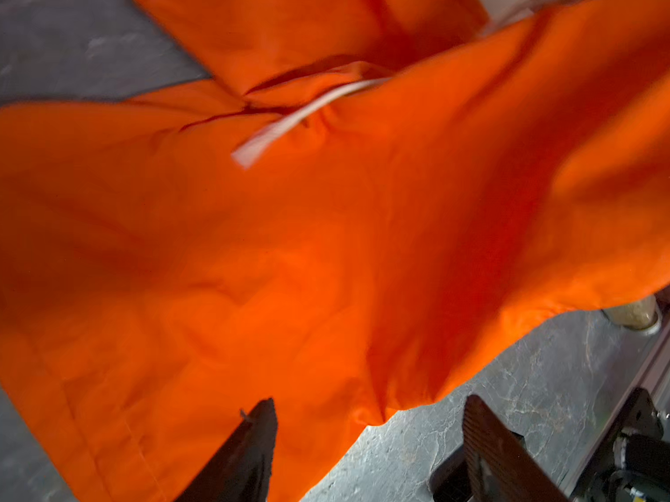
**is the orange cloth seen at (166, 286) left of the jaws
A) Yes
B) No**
A)

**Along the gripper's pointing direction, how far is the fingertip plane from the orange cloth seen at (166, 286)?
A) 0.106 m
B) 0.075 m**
A)

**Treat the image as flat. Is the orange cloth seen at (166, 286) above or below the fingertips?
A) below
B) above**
B)

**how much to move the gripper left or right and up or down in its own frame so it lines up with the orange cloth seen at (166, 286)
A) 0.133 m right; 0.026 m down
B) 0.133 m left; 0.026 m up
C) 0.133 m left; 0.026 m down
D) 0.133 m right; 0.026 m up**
C)

